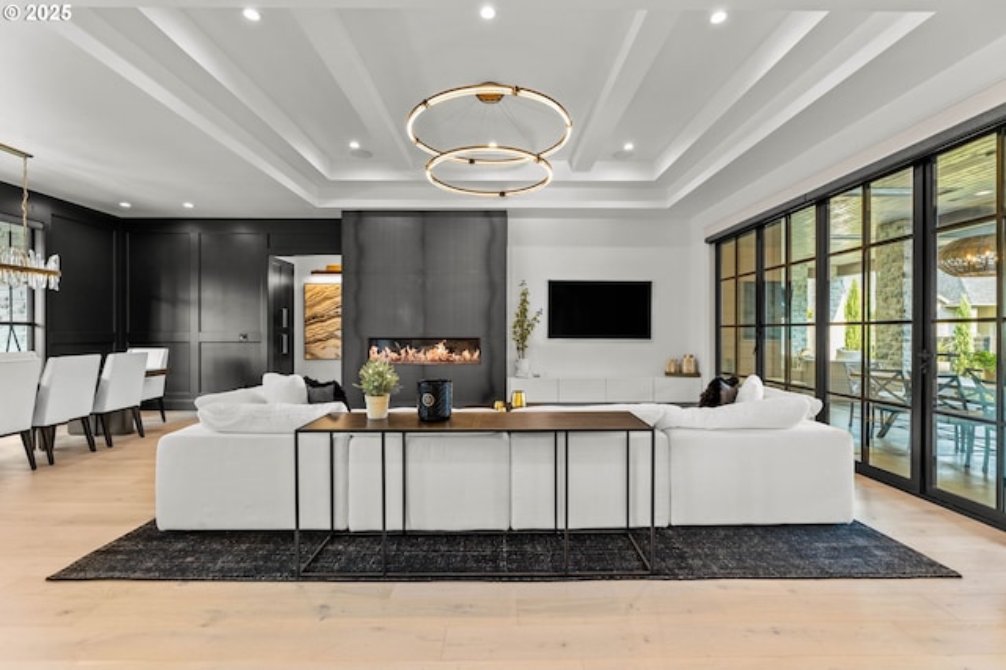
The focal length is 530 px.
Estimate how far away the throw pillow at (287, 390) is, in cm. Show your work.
Edge pixels: (261, 387), (307, 390)
True span ~ 33.2 cm
Span in the image = sqrt((307 - 261)**2 + (390 - 387)**2) = 46 px
Depth = focal length * true span / span in the image = 530 * 33.2 / 46 = 382.5 cm
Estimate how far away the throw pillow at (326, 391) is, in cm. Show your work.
Edge pixels: (304, 376), (349, 408)
True span ~ 40.6 cm
Span in the image = sqrt((349 - 304)**2 + (408 - 376)**2) = 55 px
Depth = focal length * true span / span in the image = 530 * 40.6 / 55 = 391.2 cm
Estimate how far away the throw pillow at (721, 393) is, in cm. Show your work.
Edge pixels: (701, 393), (737, 393)
True span ~ 26.8 cm
Span in the image = 737 - 701 = 36 px
Depth = focal length * true span / span in the image = 530 * 26.8 / 36 = 394.6 cm
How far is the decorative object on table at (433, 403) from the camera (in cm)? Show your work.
Edge pixels: (435, 379), (435, 422)
True span ~ 22.2 cm
Span in the image = 422 - 379 = 43 px
Depth = focal length * true span / span in the image = 530 * 22.2 / 43 = 273.6 cm
